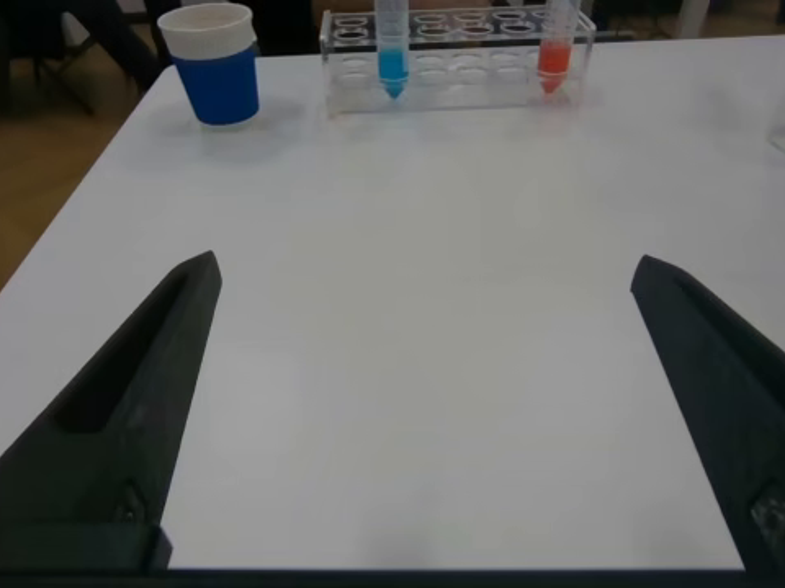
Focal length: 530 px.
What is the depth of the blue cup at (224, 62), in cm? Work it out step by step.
Actual size ≈ 6.5 cm
Edge pixels: (177, 70), (255, 58)
Size in the image = sqrt((255 - 177)^2 + (70 - 58)^2) = 79 px
Distance from the camera = focal length * actual size / size in the image = 530 * 6.5 / 79 = 43.6 cm
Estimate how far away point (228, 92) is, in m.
0.452
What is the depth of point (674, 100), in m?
0.502
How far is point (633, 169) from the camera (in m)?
0.413
